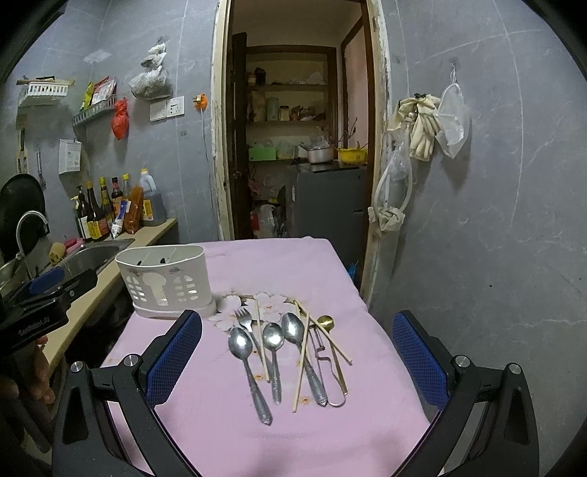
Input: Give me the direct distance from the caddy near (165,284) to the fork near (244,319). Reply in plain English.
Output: As the crow flies, the caddy near (165,284) to the fork near (244,319) is 6.0 in.
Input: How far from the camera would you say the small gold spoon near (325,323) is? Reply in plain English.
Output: The image puts the small gold spoon near (325,323) at a depth of 14.1 in.
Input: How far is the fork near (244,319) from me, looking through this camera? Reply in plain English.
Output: From the lens, the fork near (244,319) is about 14.7 in away.
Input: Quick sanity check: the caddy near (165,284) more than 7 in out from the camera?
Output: yes
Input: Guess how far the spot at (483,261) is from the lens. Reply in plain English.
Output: The spot at (483,261) sits 19.5 in from the camera.
